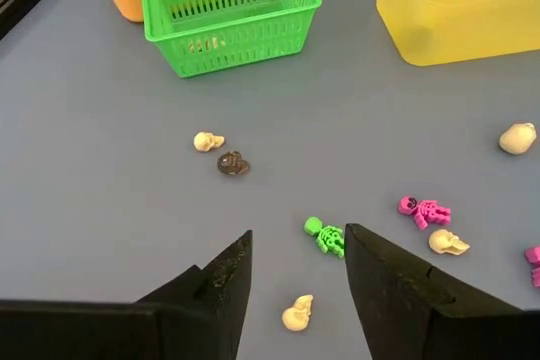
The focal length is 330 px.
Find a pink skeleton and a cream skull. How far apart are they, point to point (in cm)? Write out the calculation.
Pink skeleton: at (428, 211), depth ≈ 22.6 cm
Cream skull: at (445, 243), depth ≈ 21.2 cm
Gap across the image ≈ 2.0 cm
Depth gap = 22.6 − 21.2 = 1.4 cm
Distance = √(gap across the image² + depth gap²) = √(2.0² + 1.4²) = 2.4 cm
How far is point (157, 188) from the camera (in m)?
0.260
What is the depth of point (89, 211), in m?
0.254
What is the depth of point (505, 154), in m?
0.254
